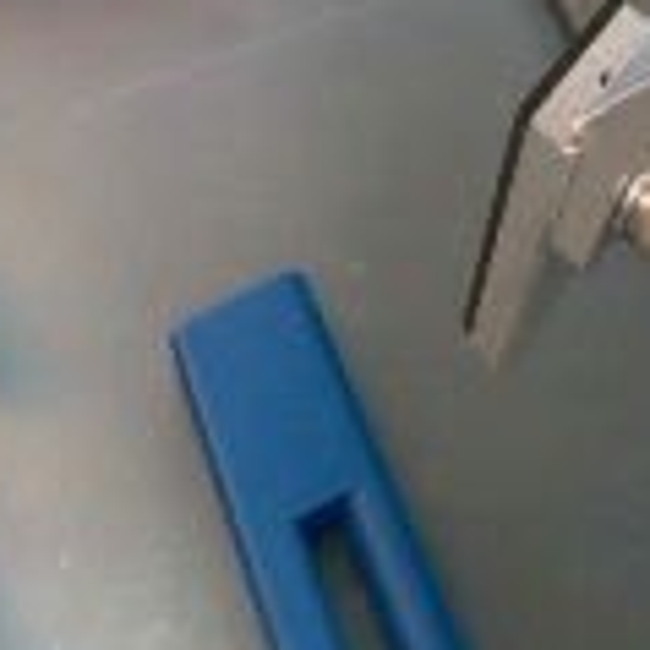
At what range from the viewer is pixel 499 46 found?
285 millimetres

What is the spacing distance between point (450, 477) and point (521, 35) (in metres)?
0.125

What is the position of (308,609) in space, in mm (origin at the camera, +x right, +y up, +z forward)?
(-4, -47, 193)

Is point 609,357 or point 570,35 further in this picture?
point 570,35

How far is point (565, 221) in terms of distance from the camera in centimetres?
10.8

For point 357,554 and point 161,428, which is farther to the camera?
point 161,428

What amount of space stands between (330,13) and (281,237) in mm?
74

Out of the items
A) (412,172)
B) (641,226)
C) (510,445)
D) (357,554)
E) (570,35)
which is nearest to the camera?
(641,226)

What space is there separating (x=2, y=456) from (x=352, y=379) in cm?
9.5

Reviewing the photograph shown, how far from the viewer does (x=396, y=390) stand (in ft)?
0.763

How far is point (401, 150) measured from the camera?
0.266m

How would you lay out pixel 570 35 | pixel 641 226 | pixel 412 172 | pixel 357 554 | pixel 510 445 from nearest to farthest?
pixel 641 226 → pixel 357 554 → pixel 510 445 → pixel 412 172 → pixel 570 35

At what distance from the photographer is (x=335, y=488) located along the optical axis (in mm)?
205

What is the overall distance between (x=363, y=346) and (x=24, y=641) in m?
0.104

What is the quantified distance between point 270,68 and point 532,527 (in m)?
0.138

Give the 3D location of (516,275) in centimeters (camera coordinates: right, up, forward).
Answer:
(2.6, 0.5, 11.7)

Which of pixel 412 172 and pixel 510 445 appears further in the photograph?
pixel 412 172

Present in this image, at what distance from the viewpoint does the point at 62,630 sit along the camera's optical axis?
205 millimetres

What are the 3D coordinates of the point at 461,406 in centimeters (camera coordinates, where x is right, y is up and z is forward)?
(3.6, -1.6, 23.1)

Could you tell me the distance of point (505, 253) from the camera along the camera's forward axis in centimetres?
11.7

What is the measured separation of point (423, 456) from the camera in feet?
0.739

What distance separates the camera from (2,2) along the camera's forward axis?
295 millimetres
